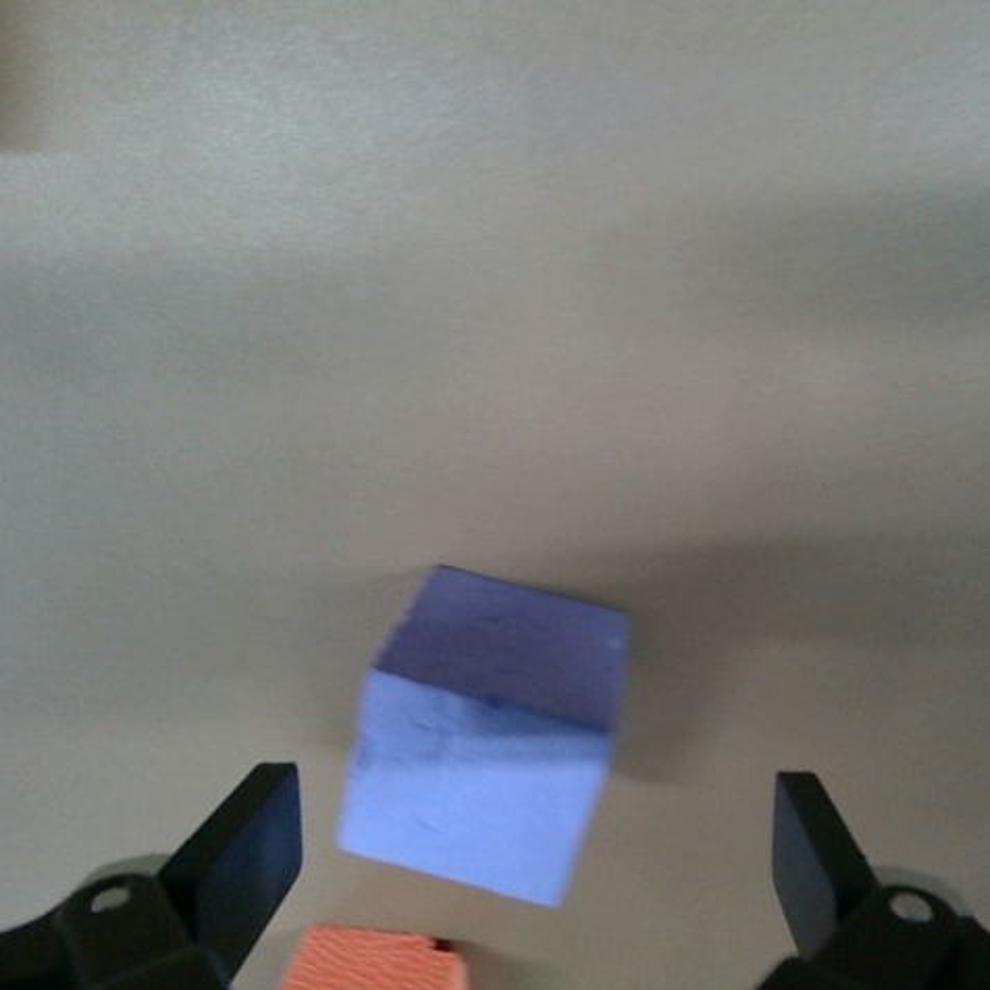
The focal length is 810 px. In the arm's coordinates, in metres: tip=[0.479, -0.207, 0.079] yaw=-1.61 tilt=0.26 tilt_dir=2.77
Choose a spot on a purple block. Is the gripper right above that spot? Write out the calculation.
Purple block: pixel (479, 635)
Going straight down, the gripper lands at: (555, 729)
Error right in the picture ≈ -0.023 m
Error up in the picture ≈ 0.011 m
Picture right, in the arm's axes = (cos(yaw), sin(yaw)) = (cos(-1.61), sin(-1.61)) = (-0.039, -0.999)
Picture up, in the arm's axes = (-sin(yaw), cos(yaw)) = (0.999, -0.039)
Move = error right · picture right + error up · picture up = -0.023 · (-0.039, -0.999) + 0.011 · (0.999, -0.039) = (0.012, 0.023) m
Target = tip + move = (0.479, -0.207) + (0.012, 0.023) = (0.491, -0.184) m
Length of the move = √(0.012² + 0.023²) = 0.026 m
Lined up (within 0.02 m)? 0.026 ≥ 0.02, so no
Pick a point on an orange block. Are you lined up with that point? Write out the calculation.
Orange block: pixel (340, 961)
Going straight down, the gripper lands at: (555, 729)
Error right in the picture ≈ -0.091 m
Error up in the picture ≈ -0.138 m
Picture right, in the arm's axes = (cos(yaw), sin(yaw)) = (cos(-1.61), sin(-1.61)) = (-0.039, -0.999)
Picture up, in the arm's axes = (-sin(yaw), cos(yaw)) = (0.999, -0.039)
Move = error right · picture right + error up · picture up = -0.091 · (-0.039, -0.999) + (-0.138) · (0.999, -0.039) = (-0.134, 0.096) m
Target = tip + move = (0.479, -0.207) + (-0.134, 0.096) = (0.345, -0.111) m
Length of the move = √((-0.134)² + 0.096²) = 0.165 m
Lined up (within 0.02 m)? 0.165 ≥ 0.02, so no
